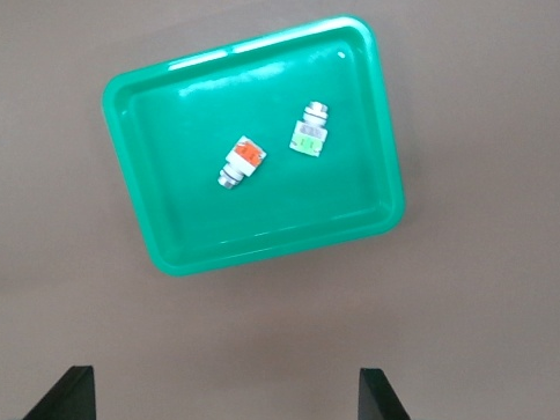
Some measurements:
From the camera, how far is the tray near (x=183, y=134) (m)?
about 0.57 m
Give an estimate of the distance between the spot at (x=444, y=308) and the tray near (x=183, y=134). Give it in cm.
about 42 cm
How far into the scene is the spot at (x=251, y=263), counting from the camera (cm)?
about 61 cm
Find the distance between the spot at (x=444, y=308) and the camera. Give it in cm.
about 62 cm
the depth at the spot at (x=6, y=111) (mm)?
about 560 mm
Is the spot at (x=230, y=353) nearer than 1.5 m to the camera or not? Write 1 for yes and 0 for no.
1
